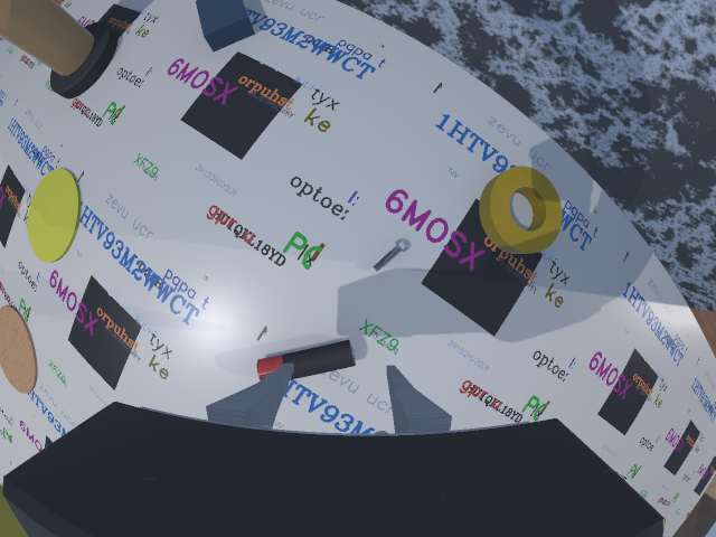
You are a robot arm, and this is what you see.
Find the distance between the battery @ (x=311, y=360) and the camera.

0.201 meters

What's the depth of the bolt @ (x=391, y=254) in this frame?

0.214 meters

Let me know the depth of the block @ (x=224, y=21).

0.190 meters

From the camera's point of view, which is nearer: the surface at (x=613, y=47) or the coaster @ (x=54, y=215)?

the coaster @ (x=54, y=215)

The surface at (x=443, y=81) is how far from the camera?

0.220 meters

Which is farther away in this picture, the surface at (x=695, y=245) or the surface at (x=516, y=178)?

the surface at (x=695, y=245)

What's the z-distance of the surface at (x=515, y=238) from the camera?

0.203 meters

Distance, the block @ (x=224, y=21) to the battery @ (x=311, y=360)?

0.269 meters

